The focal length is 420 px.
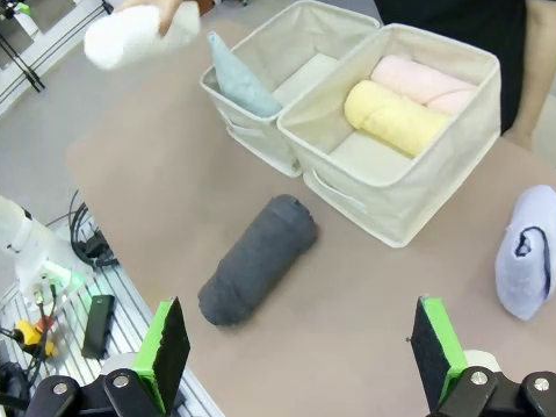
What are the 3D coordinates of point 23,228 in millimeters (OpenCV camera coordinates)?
(-584, 49, 848)

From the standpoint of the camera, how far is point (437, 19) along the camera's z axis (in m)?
0.65

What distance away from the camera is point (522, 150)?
585 mm

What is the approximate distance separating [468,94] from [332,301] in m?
0.37

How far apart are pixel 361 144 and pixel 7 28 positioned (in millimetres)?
3978

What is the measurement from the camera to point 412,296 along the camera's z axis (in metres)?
0.54

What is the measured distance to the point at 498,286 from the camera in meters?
0.46

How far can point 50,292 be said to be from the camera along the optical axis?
0.92 meters

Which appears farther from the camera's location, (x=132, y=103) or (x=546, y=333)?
(x=132, y=103)

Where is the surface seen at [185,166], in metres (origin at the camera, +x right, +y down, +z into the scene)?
(-0.185, -0.082, 0.824)

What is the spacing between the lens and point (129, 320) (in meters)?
0.86

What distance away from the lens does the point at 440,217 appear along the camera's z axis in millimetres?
581

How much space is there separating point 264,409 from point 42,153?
9.725 feet

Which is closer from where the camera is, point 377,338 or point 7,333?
point 377,338

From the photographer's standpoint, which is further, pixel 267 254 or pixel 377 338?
pixel 267 254

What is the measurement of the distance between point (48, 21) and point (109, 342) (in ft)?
12.44

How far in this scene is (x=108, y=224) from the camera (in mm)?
815

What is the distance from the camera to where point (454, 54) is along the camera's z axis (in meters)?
0.58

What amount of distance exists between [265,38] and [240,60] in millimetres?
67

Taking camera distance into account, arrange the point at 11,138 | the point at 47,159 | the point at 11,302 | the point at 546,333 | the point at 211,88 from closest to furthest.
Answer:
the point at 546,333
the point at 211,88
the point at 11,302
the point at 47,159
the point at 11,138

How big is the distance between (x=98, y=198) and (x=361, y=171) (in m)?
0.57

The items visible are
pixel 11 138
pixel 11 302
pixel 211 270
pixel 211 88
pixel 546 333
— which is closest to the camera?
pixel 546 333

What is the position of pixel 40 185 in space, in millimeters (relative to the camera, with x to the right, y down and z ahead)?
(-1643, -147, 2594)
